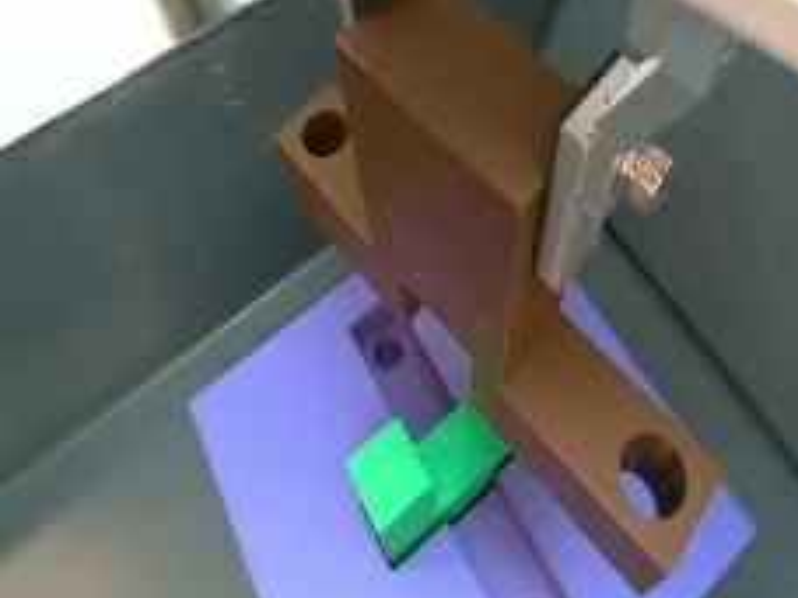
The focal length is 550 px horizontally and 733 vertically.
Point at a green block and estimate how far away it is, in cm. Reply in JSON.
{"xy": [393, 484], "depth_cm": 24.9}
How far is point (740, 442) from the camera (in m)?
0.361
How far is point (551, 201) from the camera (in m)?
0.120
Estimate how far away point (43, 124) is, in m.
0.286
